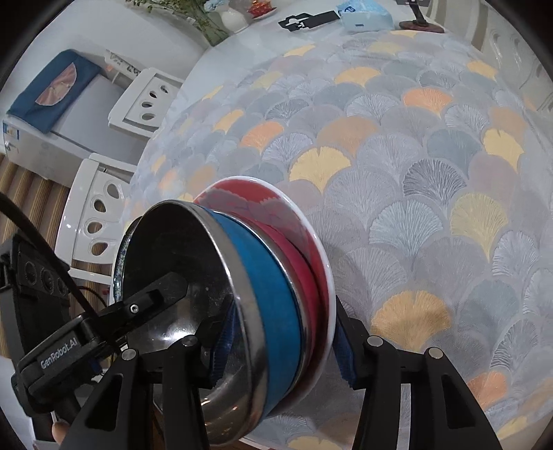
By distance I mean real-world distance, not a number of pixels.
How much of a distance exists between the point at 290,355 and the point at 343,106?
0.224m

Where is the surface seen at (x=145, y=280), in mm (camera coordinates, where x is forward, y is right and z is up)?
(118, -87, -23)

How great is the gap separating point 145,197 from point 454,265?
1.486 feet

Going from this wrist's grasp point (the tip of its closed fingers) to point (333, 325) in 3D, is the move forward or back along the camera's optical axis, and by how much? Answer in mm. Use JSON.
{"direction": "back", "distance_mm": 41}

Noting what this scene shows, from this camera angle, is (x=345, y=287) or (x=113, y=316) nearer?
(x=113, y=316)

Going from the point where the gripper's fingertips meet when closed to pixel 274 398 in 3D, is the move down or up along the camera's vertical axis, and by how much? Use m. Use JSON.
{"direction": "down", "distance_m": 0.021}

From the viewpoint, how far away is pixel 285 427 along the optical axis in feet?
0.441

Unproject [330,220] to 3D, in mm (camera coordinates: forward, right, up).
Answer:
(162, 40, 19)

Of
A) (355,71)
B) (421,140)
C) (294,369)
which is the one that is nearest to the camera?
(294,369)

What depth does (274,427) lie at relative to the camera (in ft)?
0.456

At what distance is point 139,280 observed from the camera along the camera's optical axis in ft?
0.378

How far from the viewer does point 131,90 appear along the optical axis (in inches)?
18.74

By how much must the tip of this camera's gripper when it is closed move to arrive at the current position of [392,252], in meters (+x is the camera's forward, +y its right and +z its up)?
(0.003, 0.078, 0.032)

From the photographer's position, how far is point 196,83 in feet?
1.518

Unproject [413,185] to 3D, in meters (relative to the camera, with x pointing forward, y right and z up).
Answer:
(0.133, 0.102, 0.046)

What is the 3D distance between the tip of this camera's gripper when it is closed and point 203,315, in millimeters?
57

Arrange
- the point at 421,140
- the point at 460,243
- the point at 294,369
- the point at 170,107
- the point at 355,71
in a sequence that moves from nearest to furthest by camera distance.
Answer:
the point at 294,369
the point at 460,243
the point at 421,140
the point at 355,71
the point at 170,107

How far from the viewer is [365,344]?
0.073 m

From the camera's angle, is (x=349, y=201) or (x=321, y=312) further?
(x=349, y=201)

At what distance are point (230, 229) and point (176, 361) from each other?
0.054 metres

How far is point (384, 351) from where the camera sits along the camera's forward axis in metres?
0.066

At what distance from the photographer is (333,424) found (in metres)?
0.117

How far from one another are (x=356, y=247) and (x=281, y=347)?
10.1cm

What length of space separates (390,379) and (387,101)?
22.7 cm

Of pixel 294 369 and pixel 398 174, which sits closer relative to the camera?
pixel 294 369

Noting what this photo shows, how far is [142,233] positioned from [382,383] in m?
0.131

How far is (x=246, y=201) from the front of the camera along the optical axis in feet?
0.372
